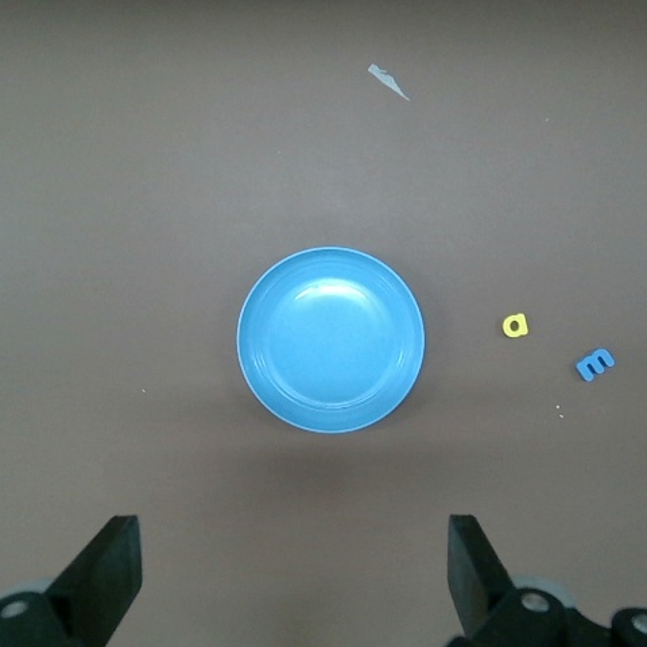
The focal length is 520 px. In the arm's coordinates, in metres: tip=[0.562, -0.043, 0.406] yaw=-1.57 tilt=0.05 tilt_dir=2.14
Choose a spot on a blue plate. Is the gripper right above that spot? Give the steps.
Blue plate: pixel (329, 324)
Where the gripper would land: (336, 343)
Gap right in the image ≈ -0.007 m
Gap up in the image ≈ 0.020 m
Image right, in the arm's axes = (cos(yaw), sin(yaw)) = (cos(-1.57), sin(-1.57)) = (0.001, -1.000)
Image up, in the arm's axes = (-sin(yaw), cos(yaw)) = (1.000, 0.001)
Move = gap right · image right + gap up · image up = -0.007 · (0.001, -1.000) + 0.020 · (1.000, 0.001) = (0.020, 0.007) m
New position = tip + move = (0.562, -0.043) + (0.020, 0.007) = (0.582, -0.036) m
Length of the move = √(0.020² + 0.007²) = 0.021 m
Lined up (within 0.02 m)? 0.021 ≥ 0.02, so no
